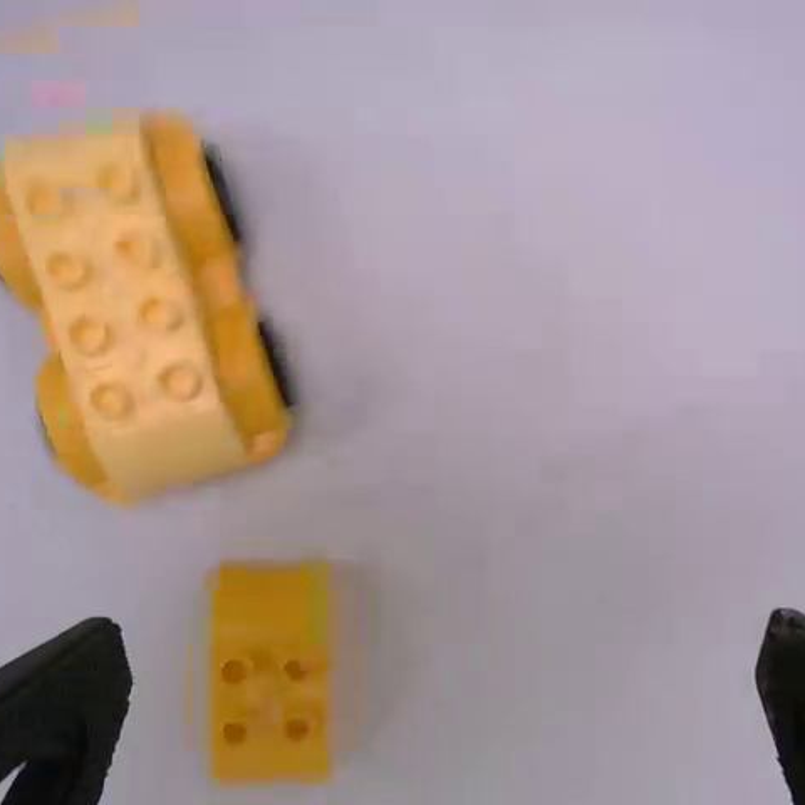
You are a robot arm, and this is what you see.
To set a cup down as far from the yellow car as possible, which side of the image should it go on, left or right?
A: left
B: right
B
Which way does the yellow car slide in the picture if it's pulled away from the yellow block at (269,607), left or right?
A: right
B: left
B
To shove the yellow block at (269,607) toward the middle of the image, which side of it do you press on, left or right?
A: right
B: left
B
